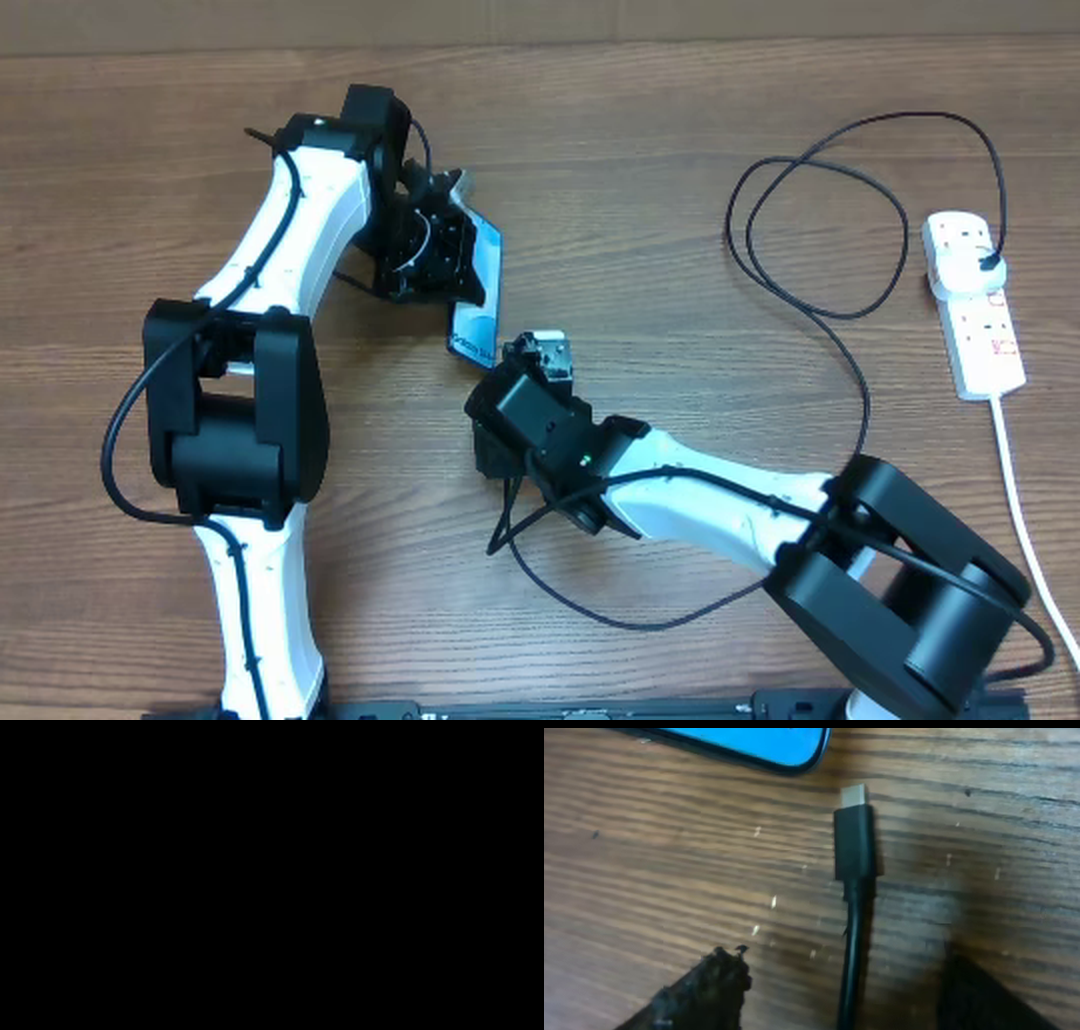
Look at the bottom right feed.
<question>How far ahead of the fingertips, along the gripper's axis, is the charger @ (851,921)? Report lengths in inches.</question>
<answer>Around 0.6in to go.</answer>
